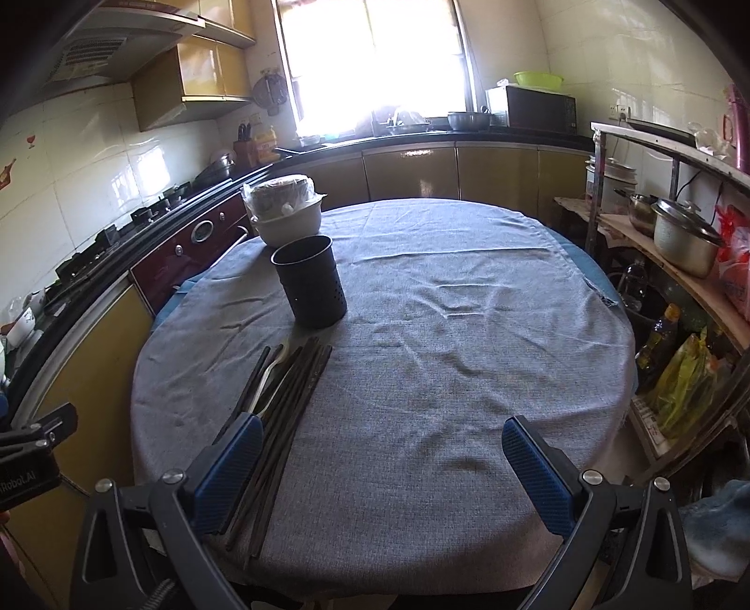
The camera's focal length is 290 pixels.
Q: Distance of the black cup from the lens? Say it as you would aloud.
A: Thirty-two centimetres
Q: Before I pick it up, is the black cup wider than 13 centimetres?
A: Nope
